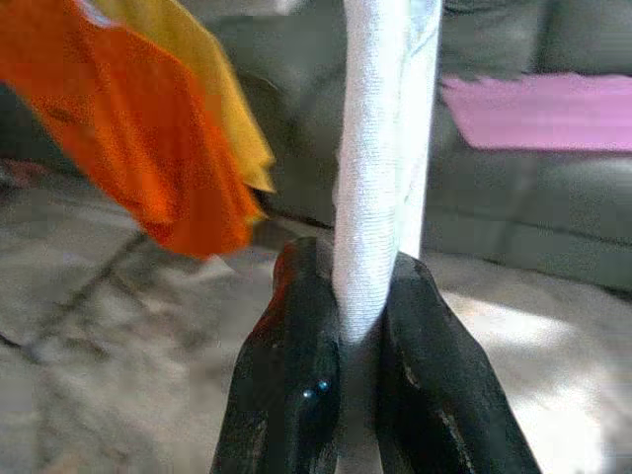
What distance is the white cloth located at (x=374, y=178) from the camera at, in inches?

2.5 inches

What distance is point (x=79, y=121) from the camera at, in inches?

27.0 inches

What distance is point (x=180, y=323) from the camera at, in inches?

39.5 inches

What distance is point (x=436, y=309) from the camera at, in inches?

2.6 inches

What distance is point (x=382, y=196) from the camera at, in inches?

2.5 inches

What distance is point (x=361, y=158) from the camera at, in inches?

2.5 inches

